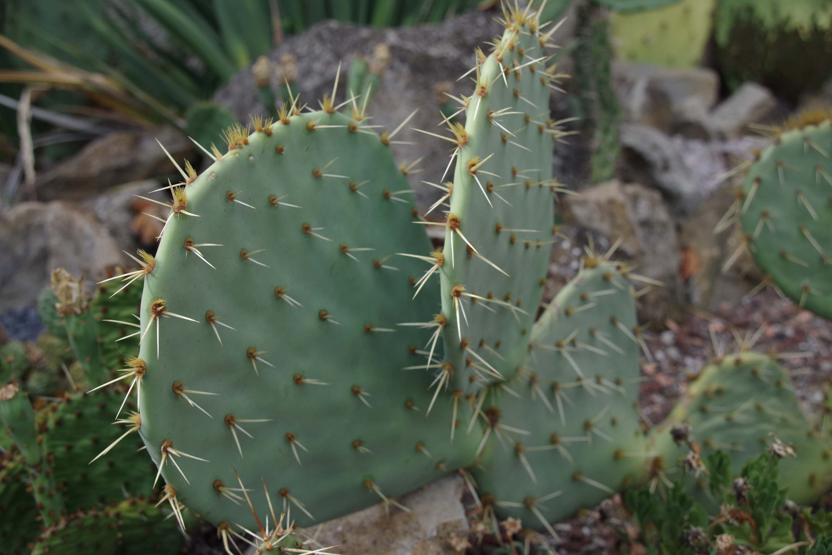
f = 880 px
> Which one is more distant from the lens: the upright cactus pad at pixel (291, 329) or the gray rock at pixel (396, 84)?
The gray rock.
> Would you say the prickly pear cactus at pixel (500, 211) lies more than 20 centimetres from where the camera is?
Yes.
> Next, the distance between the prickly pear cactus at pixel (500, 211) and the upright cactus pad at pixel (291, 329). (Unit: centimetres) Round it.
Approximately 12 centimetres.
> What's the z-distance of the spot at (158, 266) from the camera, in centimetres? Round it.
Approximately 38 centimetres.
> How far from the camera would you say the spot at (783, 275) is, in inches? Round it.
Approximately 25 inches.
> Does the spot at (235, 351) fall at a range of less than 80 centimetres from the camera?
Yes.
